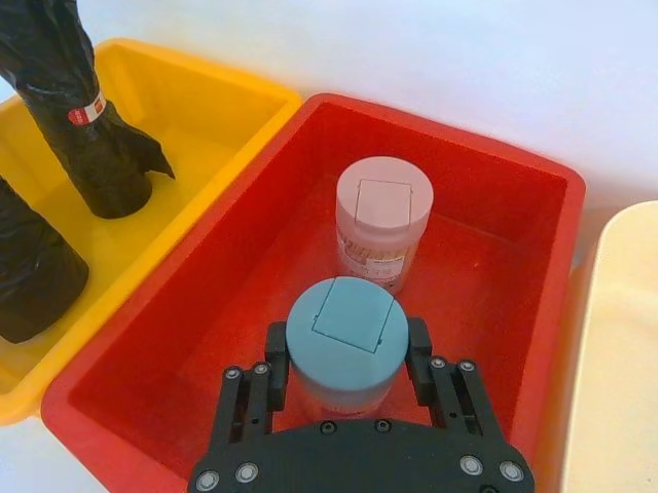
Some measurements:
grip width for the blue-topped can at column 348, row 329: 1.6 inches
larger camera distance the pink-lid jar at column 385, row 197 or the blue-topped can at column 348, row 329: the pink-lid jar
